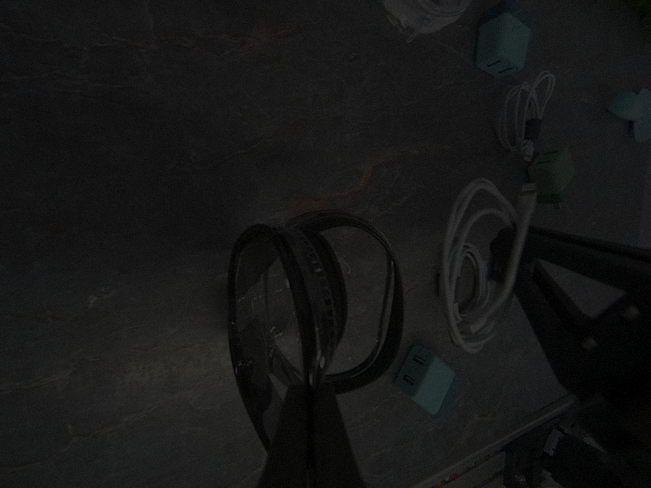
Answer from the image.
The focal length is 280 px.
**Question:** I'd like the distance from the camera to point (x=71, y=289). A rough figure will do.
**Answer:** Along the camera's viewing axis, point (x=71, y=289) is 14cm out.

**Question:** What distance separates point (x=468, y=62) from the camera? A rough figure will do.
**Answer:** Relative to the camera, point (x=468, y=62) sits at a depth of 27cm.

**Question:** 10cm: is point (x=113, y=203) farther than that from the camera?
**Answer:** yes

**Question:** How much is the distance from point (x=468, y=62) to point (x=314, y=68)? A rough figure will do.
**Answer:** The real-world distance between point (x=468, y=62) and point (x=314, y=68) is approximately 17cm.

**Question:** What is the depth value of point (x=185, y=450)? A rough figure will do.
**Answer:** From where the picture was taken, point (x=185, y=450) is about 17cm away.

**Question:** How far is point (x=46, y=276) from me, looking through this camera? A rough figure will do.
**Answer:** Measured from the camera, point (x=46, y=276) is 13cm away.

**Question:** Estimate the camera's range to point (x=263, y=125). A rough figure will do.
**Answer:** The depth of point (x=263, y=125) is 18cm.

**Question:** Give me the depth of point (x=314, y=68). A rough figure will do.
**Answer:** The range from the camera to point (x=314, y=68) is 20cm.

